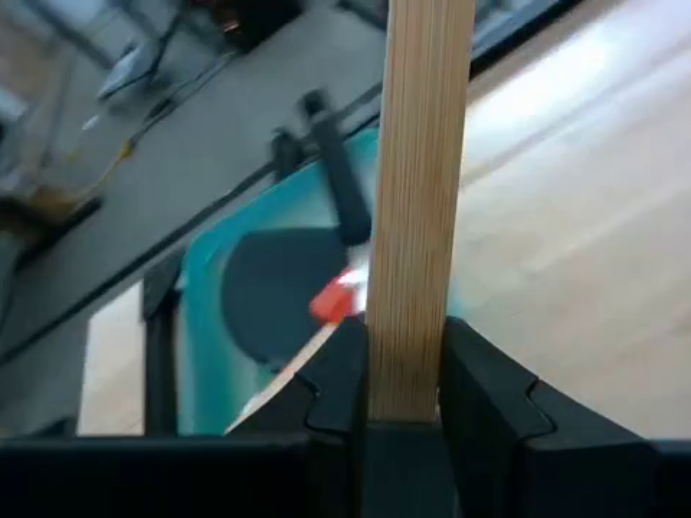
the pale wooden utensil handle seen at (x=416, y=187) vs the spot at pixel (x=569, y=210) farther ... the spot at pixel (x=569, y=210)
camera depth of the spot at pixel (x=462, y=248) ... 320mm
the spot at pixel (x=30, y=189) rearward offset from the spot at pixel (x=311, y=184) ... 2402mm
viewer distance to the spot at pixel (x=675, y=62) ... 298mm
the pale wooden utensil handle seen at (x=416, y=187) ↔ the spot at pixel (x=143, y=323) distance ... 414mm
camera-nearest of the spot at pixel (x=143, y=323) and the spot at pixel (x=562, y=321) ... the spot at pixel (x=562, y=321)
